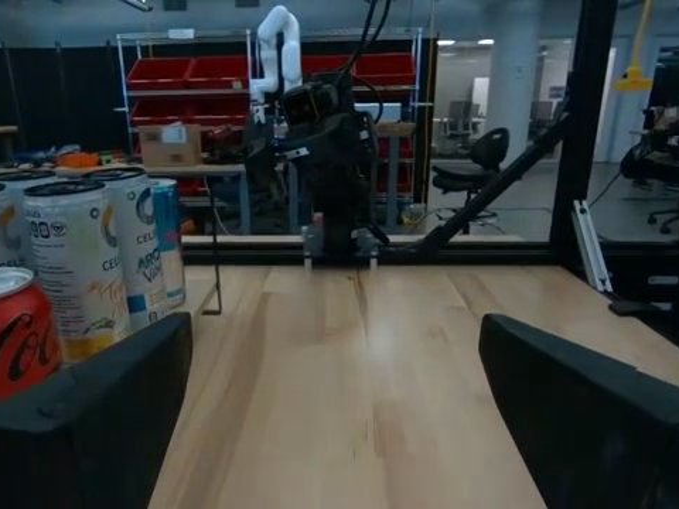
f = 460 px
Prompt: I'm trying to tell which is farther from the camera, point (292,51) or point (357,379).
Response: Point (292,51).

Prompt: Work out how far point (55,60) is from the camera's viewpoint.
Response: 3.988 m.

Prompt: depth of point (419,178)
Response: 4.152 m.

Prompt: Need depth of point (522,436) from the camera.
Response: 0.097 m.

